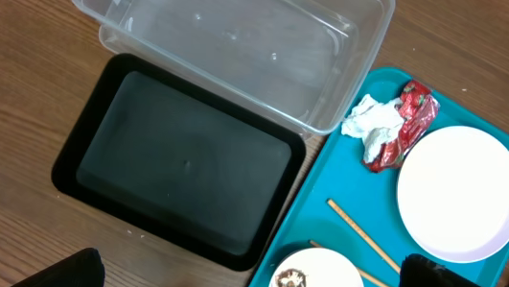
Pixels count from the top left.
gripper lateral delta to the bowl near column 334, row 281:
right by 10.5 centimetres
the teal tray near column 340, row 179 lateral offset from the fingertips:
right by 12.1 centimetres
required vertical gripper shift to the bowl near column 334, row 281, wrist frame:
down by 24.8 centimetres
